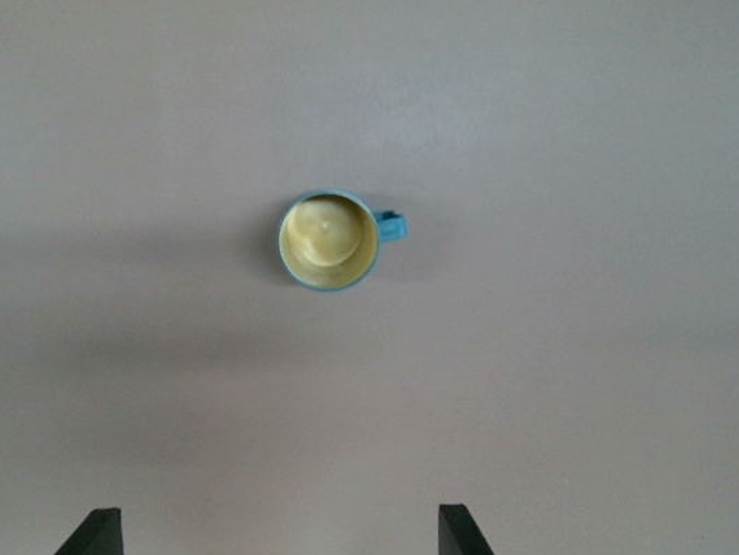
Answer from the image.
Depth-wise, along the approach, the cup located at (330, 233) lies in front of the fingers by 14.4 inches.
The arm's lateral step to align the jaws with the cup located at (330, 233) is 1.1 inches to the right.
